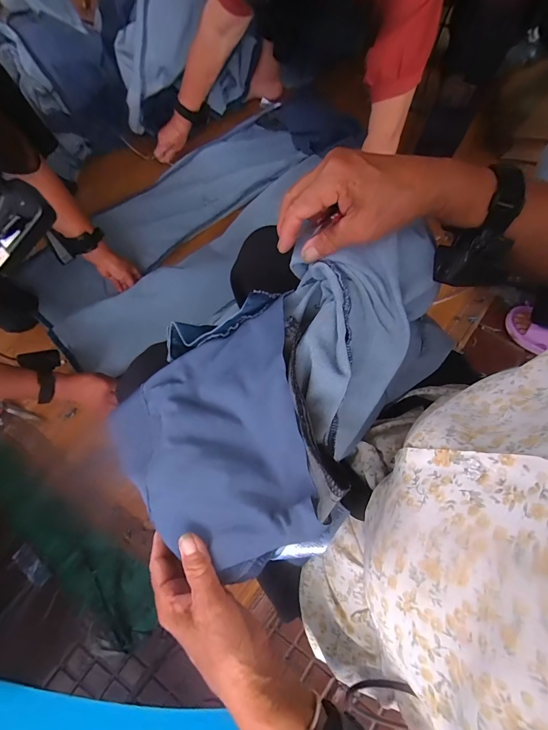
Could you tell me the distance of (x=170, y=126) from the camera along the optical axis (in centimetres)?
96.1

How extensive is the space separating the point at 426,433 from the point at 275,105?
45.85 inches

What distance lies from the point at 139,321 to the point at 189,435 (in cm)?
61.4

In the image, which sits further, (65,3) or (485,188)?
(65,3)

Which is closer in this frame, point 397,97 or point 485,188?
point 485,188

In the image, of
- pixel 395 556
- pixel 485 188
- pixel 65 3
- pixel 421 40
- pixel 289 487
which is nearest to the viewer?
pixel 395 556

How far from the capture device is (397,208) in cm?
27.2

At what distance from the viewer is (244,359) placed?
0.990 feet

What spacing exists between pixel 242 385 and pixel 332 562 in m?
0.184

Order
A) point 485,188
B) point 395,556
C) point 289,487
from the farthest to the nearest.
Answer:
point 485,188 → point 289,487 → point 395,556

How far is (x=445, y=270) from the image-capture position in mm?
291

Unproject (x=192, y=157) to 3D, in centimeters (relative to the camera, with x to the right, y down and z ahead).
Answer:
(-22.9, -57.8, 102.9)

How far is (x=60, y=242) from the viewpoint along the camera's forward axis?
2.486 ft

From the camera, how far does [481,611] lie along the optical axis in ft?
0.533

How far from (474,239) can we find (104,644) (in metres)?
0.914

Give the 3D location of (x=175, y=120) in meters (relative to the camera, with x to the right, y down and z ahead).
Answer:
(-0.253, -0.625, 0.953)

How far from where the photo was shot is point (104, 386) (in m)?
0.729

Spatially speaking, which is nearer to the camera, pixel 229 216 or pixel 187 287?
pixel 187 287

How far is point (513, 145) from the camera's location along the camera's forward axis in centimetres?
99.5

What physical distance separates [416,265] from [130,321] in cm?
68.2

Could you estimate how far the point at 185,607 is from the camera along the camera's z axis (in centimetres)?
24.6

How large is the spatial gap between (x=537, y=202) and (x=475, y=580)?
0.952ft

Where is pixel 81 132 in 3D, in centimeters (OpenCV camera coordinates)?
(-49.6, -59.1, 95.2)
